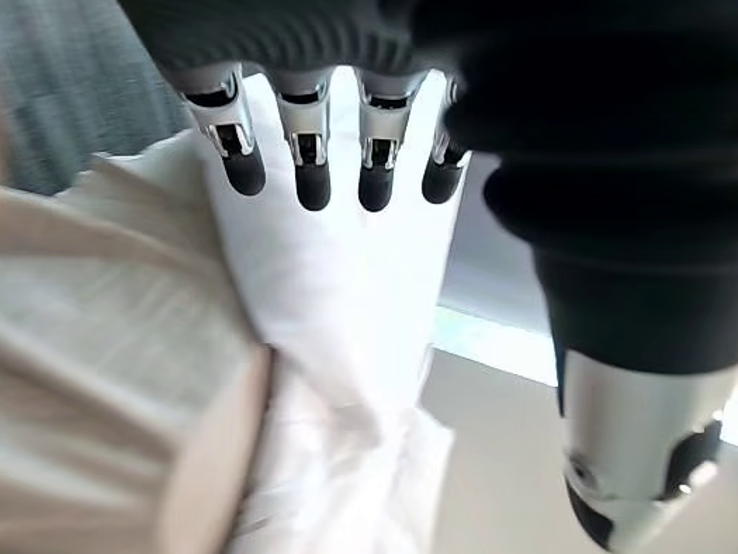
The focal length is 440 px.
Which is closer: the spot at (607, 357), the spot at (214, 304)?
The spot at (607, 357), I think.
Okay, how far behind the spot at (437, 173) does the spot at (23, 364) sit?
The spot at (23, 364) sits 15.0 centimeters further back.
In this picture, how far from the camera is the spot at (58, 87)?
Somewhere near 74.2 centimeters.
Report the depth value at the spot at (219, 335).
37.1 centimeters or so.
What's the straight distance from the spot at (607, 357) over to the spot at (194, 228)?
Close to 44.2 centimeters.
